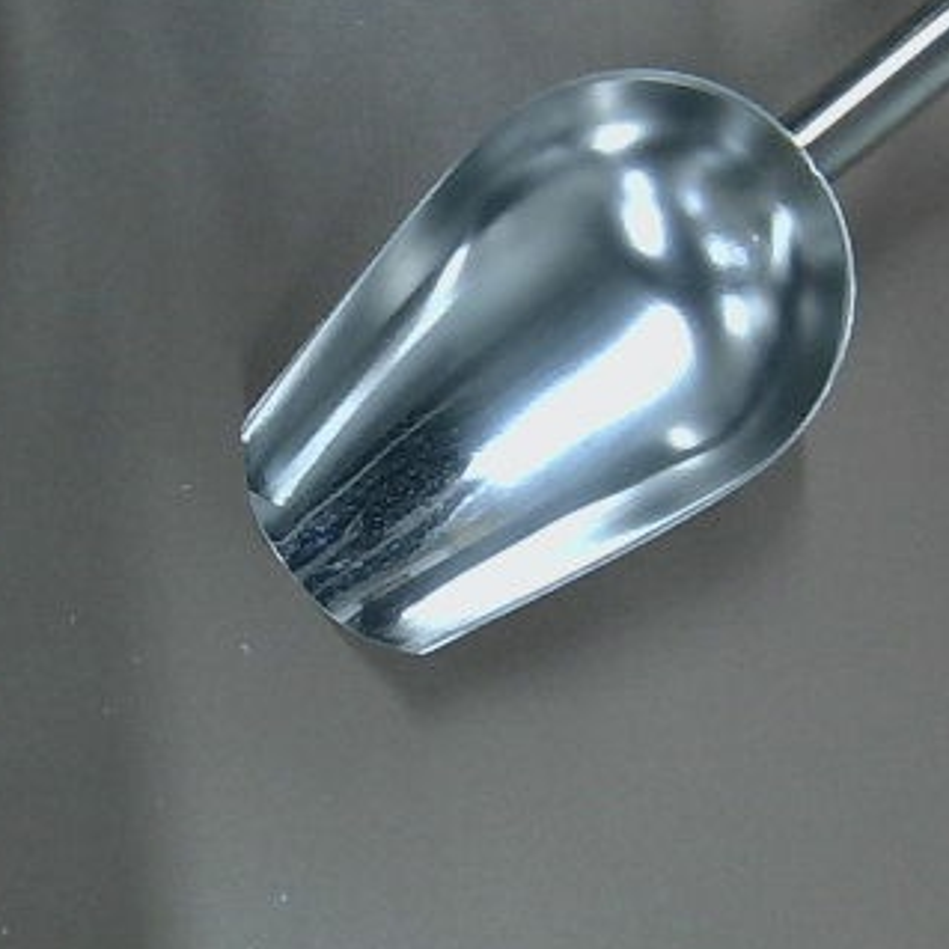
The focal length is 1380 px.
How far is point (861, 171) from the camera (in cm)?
34.0
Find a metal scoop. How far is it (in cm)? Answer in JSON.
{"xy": [593, 334], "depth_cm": 31.7}
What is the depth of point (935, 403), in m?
0.340
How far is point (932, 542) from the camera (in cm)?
34.0
